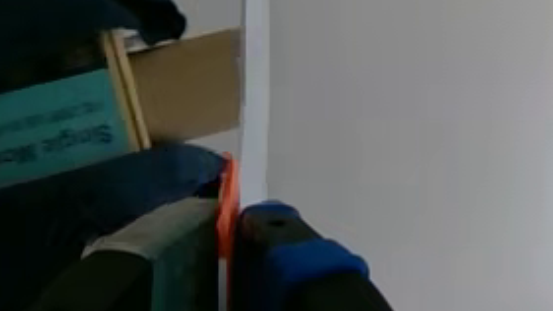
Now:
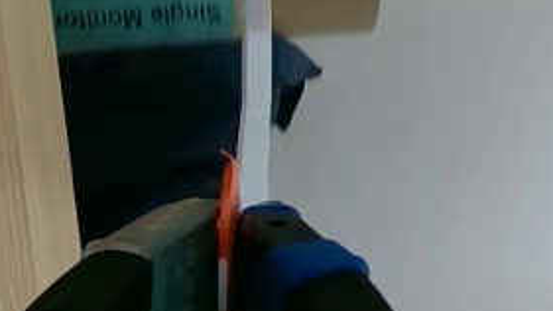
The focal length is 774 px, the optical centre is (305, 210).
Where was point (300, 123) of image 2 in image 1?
hidden
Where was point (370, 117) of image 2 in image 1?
[319, 187]
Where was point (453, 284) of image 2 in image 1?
out of view
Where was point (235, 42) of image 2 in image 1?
[128, 157]
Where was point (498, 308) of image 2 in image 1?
out of view
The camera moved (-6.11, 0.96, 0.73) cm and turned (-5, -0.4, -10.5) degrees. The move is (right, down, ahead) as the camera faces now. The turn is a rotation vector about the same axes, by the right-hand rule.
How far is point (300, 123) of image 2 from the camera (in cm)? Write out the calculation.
Match in image 1: hidden, so can't triangulate
Depth ~ 137.5 cm
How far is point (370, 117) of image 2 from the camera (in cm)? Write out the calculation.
Match in image 1: (319, 187)
Lens distortion: small
Corrected for the turn = (319, 187) rotated by (5, 0.4, 10.5) degrees = (335, 123)
Disparity in x = 335 - 370 = -35 px
Pixels from centre = 335 - 305 = 30 px
Depth = (focal length * move right - pixels from centre * move ahead) / disparity = (774 * (-6.11) - 30 * 0.73) / (-35) = (-4729.14 - 21.9) / (-35) = -4751.04 / (-35) = 135.7 cm
